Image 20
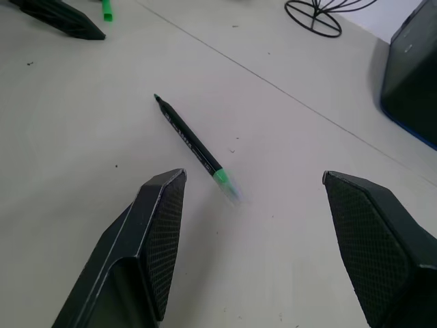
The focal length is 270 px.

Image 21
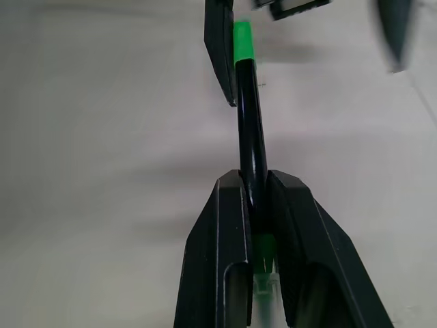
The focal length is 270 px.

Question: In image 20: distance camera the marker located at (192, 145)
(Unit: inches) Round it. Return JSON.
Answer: {"value_in": 9}

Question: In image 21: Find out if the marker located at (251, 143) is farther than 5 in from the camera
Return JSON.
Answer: {"value": false}

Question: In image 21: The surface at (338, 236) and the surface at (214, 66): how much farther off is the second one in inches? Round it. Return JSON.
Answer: {"value_in": 3}

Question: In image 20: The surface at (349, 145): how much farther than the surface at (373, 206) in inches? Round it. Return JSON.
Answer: {"value_in": 10}

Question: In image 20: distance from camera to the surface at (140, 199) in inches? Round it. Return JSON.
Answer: {"value_in": 3}

